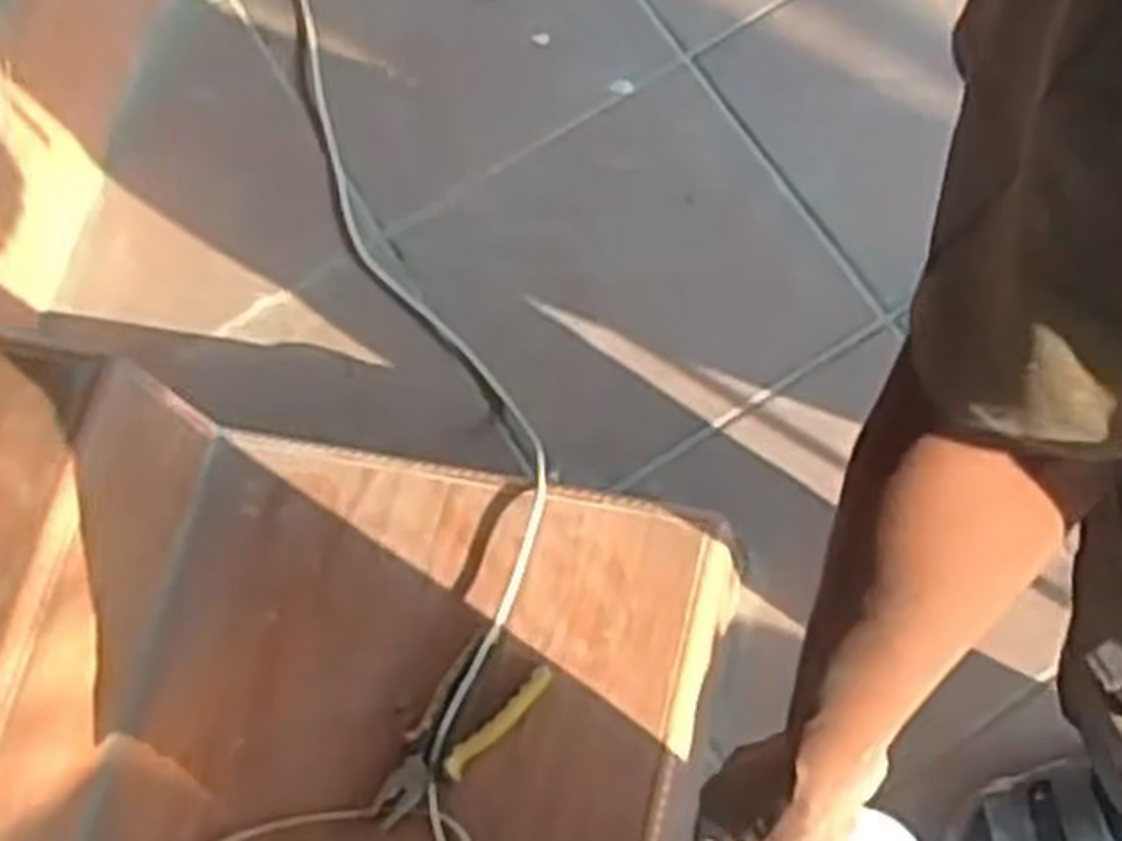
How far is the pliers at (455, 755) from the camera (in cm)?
116.9
